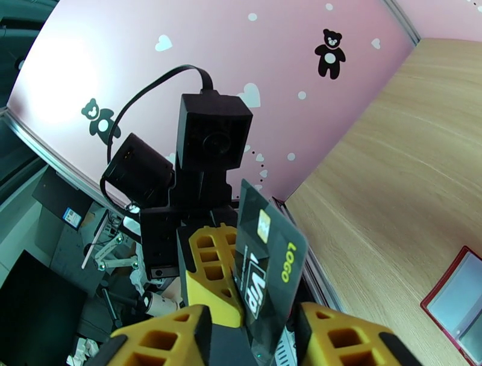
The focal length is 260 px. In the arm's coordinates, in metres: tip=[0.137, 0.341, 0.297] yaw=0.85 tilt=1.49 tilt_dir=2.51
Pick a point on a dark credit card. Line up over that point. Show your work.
Dark credit card: pixel (272, 248)
Spot straight below the gripper: (419, 357)
Offset right in the image ≈ 0.020 m (measured parallel to the ground, though from here the point appears left of the landing spot)
Offset up in the image ≈ 0.015 m
Image right, in the arm's axes = (cos(yaw), sin(yaw)) = (cos(0.85), sin(0.85)) = (0.660, 0.751)
Image up, in the arm's axes = (-sin(yaw), cos(yaw)) = (-0.751, 0.660)
Move = offset right · image right + offset up · image up = 0.020 · (0.660, 0.751) + 0.015 · (-0.751, 0.660) = (0.002, 0.025) m
Goal = tip + move = (0.137, 0.341) + (0.002, 0.025) = (0.139, 0.366) m
Length of the move = √(0.002² + 0.025²) = 0.025 m
Lined up before the move (within 0.02 m)? 0.025 ≥ 0.02, so no
